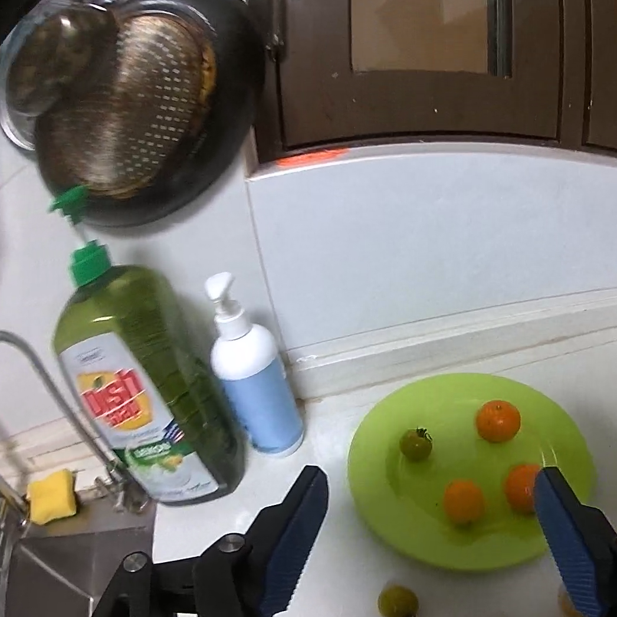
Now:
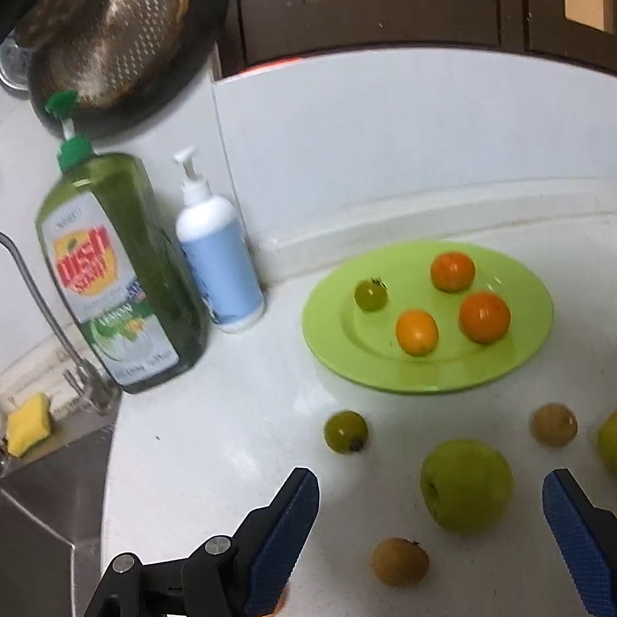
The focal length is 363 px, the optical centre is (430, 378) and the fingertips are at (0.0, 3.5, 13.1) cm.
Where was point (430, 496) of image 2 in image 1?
out of view
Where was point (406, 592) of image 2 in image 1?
out of view
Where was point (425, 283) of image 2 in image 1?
[470, 430]
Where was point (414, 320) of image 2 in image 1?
[461, 492]
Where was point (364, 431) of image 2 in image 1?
[415, 607]
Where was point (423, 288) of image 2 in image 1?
[468, 435]
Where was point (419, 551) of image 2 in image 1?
out of view
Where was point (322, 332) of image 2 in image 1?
[368, 488]
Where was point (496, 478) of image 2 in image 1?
out of view
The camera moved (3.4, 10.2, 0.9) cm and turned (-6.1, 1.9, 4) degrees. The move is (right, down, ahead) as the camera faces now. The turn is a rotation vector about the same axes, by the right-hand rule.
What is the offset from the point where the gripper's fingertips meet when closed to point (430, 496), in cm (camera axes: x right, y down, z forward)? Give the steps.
Match in image 1: out of view, so can't triangulate
Depth by eye ≈ 17.7 cm
Right of the camera ≈ 0.0 cm
Down from the camera ≈ 6.0 cm
Offset = (right, down, depth) - fingertips = (0.0, 6.0, 17.7) - (0.0, 3.5, 13.1) = (0.0, 2.5, 4.6) cm
Would the fingertips close on that exact spot? no
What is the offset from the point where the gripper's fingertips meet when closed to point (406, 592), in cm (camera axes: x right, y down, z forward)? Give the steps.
Match in image 1: out of view, so can't triangulate
Depth by eye ≈ 16.7 cm
Right of the camera ≈ -1.2 cm
Down from the camera ≈ 11.3 cm
Offset = (right, down, depth) - fingertips = (-1.2, 11.3, 16.7) - (0.0, 3.5, 13.1) = (-1.2, 7.8, 3.6) cm
Would the fingertips close on that exact spot? no
